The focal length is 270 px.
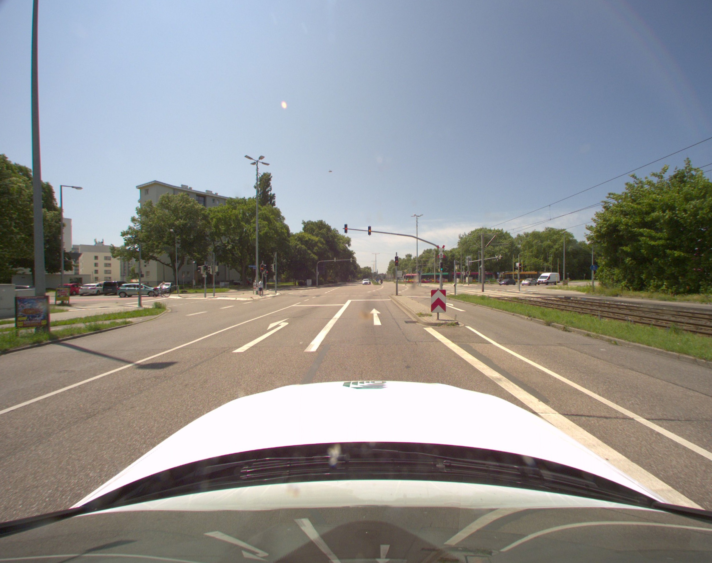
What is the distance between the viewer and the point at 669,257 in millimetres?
20639

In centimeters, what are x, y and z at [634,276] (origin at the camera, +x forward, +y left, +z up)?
(2414, -2482, 34)

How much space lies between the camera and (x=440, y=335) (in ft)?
23.3

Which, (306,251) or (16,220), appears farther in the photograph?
(306,251)

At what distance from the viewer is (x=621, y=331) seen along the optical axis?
7276mm

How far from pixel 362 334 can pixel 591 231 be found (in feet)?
106

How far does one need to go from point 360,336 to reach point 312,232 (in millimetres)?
60233

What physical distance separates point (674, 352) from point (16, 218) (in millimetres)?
35039

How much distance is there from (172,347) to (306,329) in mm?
3394

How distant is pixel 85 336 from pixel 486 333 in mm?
11905

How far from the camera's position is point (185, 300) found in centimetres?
2329

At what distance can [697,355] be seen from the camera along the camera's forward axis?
5.12 metres

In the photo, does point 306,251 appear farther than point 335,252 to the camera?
No

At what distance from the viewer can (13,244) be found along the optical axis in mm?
20091

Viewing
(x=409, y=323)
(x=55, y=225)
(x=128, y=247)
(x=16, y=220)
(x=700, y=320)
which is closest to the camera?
(x=409, y=323)

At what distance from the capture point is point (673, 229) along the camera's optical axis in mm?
19856

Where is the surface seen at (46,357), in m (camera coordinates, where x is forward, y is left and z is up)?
(5.86, 6.93, -1.69)

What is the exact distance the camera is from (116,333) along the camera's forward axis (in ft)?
28.0

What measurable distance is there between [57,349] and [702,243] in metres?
34.8

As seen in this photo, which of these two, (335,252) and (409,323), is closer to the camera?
(409,323)

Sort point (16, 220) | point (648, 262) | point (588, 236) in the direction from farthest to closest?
point (588, 236), point (648, 262), point (16, 220)

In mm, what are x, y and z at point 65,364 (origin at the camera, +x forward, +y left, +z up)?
(5224, 5795, -1638)

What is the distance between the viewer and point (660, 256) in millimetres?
21875
